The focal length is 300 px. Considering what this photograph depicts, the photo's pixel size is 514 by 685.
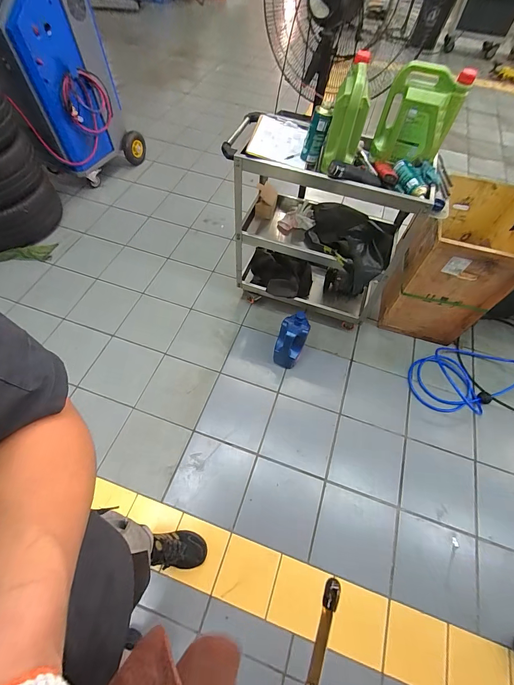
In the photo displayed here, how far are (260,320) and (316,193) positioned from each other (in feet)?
3.377

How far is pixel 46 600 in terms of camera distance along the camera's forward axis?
15.1 cm

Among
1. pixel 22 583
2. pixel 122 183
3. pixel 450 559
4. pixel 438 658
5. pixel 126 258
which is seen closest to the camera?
pixel 22 583

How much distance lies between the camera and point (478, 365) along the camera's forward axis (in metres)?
1.728

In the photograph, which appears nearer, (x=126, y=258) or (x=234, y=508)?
(x=234, y=508)

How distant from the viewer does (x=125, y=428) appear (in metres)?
1.402

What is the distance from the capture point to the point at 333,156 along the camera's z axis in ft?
3.482

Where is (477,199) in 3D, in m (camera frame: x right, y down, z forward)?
(1.102, -0.717, 1.523)

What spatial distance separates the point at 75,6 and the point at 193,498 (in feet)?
9.206

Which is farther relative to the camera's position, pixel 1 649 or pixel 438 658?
pixel 438 658

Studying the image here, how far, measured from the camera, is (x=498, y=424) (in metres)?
1.629

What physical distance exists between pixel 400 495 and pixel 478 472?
1.460 ft

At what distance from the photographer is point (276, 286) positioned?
1.614 metres

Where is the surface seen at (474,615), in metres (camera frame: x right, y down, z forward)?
(0.829, 1.041, 1.163)

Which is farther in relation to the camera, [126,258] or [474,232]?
[126,258]

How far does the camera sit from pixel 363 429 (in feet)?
4.806

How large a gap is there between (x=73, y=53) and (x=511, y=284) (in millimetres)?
2720

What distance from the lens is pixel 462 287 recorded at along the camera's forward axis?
4.580 feet

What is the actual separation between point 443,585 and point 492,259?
1.318m

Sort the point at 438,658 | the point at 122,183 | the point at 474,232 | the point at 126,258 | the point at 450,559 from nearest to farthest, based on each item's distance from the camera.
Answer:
1. the point at 438,658
2. the point at 450,559
3. the point at 474,232
4. the point at 126,258
5. the point at 122,183

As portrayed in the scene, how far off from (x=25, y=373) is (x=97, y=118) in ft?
8.240

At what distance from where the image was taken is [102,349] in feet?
5.196

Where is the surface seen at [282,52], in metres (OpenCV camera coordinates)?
(0.122, -1.416, 1.487)
